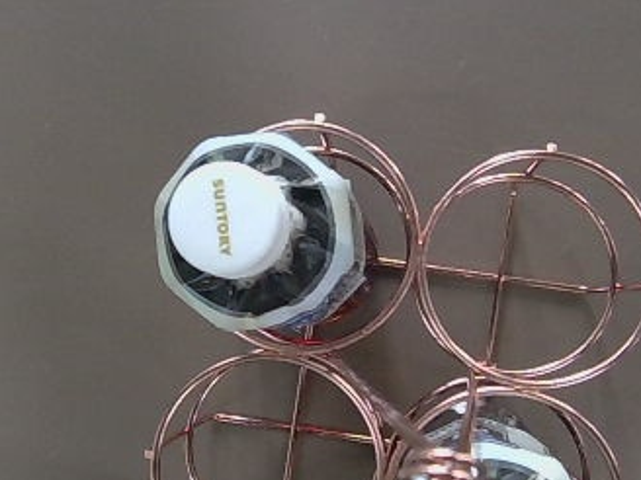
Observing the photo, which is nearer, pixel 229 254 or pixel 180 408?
pixel 229 254

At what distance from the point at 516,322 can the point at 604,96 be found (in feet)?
0.387

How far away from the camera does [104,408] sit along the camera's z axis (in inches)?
17.80

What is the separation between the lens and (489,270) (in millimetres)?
443

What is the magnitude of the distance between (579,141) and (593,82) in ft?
0.096

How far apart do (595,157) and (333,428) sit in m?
0.183

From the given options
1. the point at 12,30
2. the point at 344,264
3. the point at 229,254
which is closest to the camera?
the point at 229,254

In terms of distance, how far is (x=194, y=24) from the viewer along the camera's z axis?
1.521 feet

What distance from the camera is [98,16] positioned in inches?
18.40

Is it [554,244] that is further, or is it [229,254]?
[554,244]

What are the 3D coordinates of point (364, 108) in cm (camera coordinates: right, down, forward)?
(2.2, -6.5, 45.4)

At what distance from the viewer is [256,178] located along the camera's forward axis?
23.5 centimetres

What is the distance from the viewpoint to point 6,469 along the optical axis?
0.453m

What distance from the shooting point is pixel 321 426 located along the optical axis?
442mm

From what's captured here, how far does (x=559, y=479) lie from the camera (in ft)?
0.856

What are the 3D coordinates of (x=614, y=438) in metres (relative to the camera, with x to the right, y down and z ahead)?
(0.141, 0.095, 0.433)

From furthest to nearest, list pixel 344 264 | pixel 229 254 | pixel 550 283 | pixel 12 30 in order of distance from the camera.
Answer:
pixel 12 30 → pixel 550 283 → pixel 344 264 → pixel 229 254

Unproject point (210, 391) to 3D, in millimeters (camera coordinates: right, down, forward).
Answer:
(-55, 75, 449)

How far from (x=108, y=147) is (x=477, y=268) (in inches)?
7.66

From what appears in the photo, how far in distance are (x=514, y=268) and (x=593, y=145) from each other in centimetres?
7.0

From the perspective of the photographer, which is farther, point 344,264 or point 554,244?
point 554,244

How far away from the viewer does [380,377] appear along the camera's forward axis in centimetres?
44.3

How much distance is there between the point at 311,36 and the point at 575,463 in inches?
9.68
